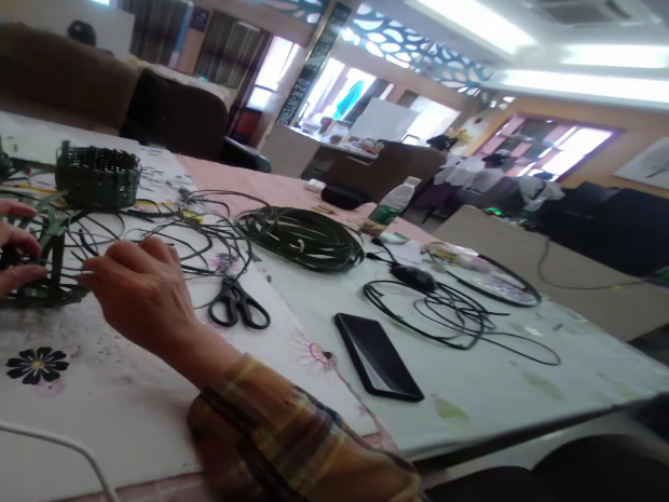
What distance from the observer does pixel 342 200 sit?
128.8 centimetres

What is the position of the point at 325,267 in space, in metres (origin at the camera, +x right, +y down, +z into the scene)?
(-0.021, 0.044, 0.691)

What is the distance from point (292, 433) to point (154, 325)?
5.88 inches

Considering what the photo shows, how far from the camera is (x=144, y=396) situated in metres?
0.254

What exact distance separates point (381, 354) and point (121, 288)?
0.400 metres

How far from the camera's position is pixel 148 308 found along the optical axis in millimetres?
219

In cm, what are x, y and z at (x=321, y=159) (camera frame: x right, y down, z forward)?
(-18.1, -133.6, 407.0)

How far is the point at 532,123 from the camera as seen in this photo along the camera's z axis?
26.458ft

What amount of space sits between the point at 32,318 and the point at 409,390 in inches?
18.12

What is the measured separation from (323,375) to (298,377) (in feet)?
0.116

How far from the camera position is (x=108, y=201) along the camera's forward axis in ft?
1.685

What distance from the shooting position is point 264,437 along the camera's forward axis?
0.235 metres

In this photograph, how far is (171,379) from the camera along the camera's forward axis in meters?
0.287

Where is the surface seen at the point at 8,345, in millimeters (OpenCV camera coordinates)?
(-292, 115, 223)

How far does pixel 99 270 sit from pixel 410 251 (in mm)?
937

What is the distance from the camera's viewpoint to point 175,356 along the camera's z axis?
237mm

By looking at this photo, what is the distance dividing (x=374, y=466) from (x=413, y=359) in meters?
0.292

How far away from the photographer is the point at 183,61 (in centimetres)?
431.9
